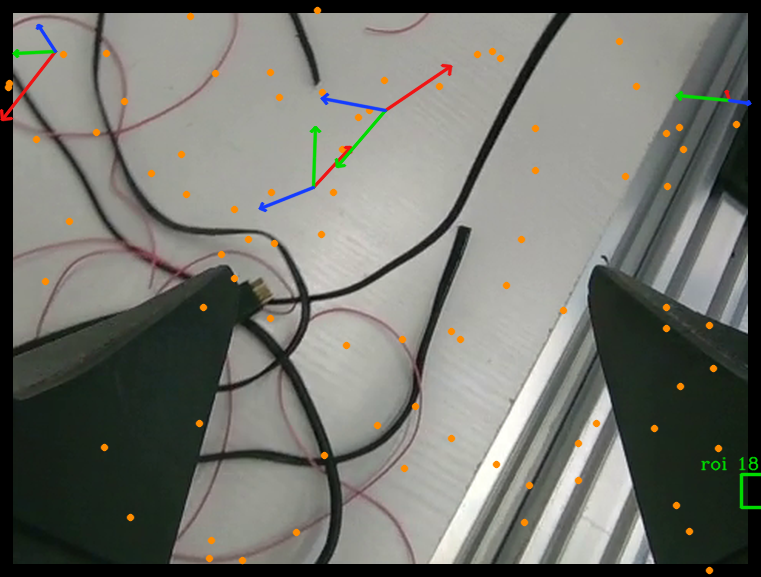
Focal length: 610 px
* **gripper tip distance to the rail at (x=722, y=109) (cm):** 35.2
